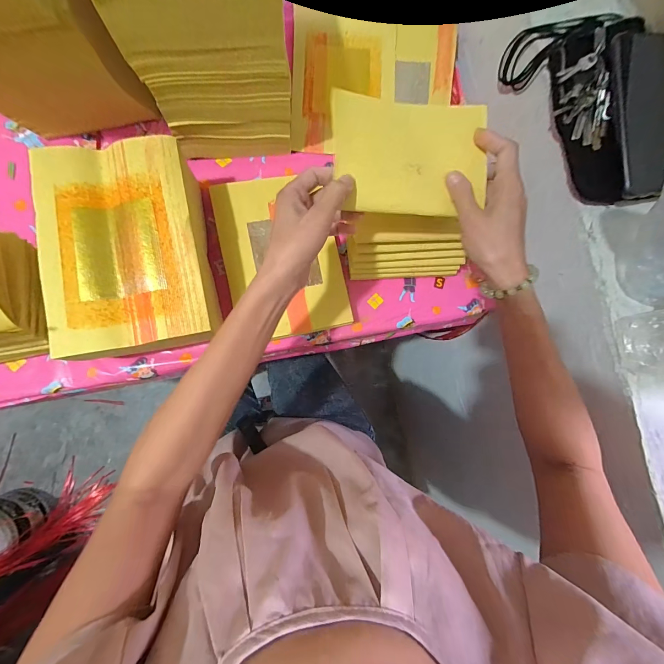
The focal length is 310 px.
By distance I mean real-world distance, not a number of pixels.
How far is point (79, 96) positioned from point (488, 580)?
0.66m

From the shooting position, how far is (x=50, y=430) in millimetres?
1056

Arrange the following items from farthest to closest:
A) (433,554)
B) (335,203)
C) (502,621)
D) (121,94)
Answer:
(121,94) > (335,203) > (433,554) > (502,621)

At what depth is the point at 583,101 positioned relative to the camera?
0.35 meters

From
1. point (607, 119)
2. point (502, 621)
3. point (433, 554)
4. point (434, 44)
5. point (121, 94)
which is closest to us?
point (502, 621)

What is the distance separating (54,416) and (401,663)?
52.40 inches

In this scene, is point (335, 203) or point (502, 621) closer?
point (502, 621)

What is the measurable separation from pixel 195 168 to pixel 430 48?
1.381 ft

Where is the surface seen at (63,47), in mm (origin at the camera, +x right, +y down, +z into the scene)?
(-283, -300, 328)

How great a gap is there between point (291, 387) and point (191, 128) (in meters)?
0.44

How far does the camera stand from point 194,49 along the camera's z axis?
308 mm

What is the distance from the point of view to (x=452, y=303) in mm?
486

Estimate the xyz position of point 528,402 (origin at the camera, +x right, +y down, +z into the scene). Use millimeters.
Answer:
(211, 76, 335)

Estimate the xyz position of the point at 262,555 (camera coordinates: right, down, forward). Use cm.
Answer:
(-4.6, 14.9, 20.7)

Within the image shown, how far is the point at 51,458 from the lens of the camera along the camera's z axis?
1.05m

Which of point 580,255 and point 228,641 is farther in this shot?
point 580,255

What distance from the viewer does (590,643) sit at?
0.17m

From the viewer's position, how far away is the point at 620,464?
0.39 metres

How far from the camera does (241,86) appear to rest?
1.178 ft

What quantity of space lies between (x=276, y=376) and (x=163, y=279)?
1.165ft

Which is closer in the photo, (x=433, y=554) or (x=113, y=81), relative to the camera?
(x=433, y=554)

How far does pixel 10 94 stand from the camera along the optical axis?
0.37 meters

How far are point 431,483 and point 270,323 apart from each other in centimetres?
96.7
